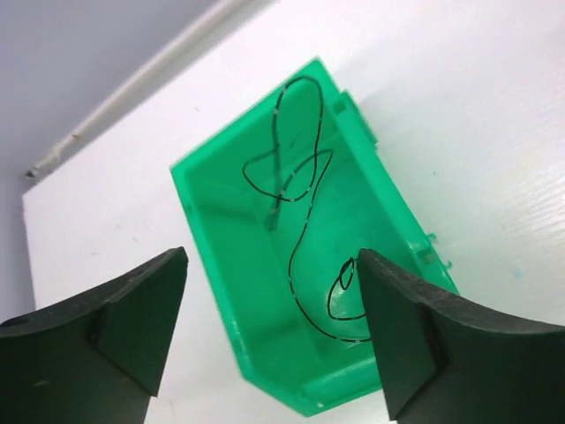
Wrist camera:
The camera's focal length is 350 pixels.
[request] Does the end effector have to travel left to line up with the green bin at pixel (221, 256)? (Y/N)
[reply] Y
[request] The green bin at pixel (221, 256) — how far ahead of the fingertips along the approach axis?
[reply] around 3.6 cm
